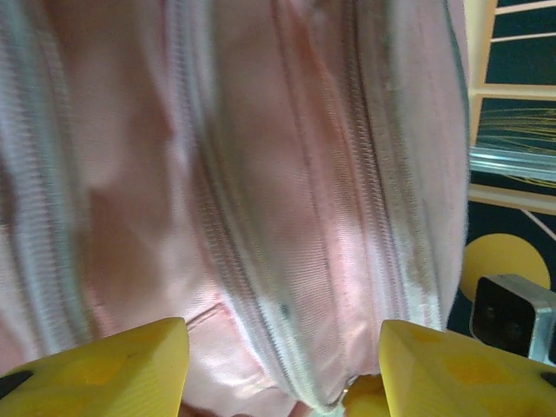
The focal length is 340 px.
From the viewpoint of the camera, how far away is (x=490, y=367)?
0.07 m

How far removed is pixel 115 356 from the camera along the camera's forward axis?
0.07 meters

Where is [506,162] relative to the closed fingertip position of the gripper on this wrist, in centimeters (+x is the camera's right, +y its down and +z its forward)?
(53.9, -14.6, 70.4)

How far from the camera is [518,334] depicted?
0.19 meters

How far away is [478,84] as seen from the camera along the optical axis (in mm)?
605

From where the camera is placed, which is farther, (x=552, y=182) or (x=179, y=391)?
(x=552, y=182)

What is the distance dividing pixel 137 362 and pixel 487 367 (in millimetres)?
71

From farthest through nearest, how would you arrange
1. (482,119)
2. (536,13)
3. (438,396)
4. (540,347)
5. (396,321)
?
(482,119) → (536,13) → (540,347) → (396,321) → (438,396)

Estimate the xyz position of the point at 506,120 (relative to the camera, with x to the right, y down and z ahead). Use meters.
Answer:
(0.458, -0.180, 0.678)

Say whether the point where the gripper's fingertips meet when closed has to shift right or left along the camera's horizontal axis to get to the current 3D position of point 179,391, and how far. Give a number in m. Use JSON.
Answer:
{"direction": "left", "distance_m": 0.026}

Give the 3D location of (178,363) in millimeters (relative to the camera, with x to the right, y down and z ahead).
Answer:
(-25, 39, 86)

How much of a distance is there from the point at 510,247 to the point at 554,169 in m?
0.19

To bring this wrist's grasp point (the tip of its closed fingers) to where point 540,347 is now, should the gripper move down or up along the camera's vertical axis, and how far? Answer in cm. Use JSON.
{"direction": "down", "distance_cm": 3.7}

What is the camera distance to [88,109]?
0.08 m

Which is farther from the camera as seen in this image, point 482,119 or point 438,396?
point 482,119

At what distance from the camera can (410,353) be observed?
74 millimetres

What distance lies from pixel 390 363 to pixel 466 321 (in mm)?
808

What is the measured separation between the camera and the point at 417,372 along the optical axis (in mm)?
70

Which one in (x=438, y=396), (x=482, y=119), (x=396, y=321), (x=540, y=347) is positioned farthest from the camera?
(x=482, y=119)

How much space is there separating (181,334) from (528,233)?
2.932 feet

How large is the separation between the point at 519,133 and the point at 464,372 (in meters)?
0.81

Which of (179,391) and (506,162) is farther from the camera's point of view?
(506,162)

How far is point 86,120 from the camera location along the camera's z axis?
8.4 centimetres

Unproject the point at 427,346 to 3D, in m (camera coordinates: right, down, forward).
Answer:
(0.033, 0.030, 0.075)

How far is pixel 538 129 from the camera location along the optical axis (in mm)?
675

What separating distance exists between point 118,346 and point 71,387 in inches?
0.55

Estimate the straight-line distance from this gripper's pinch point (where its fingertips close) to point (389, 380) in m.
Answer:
0.03
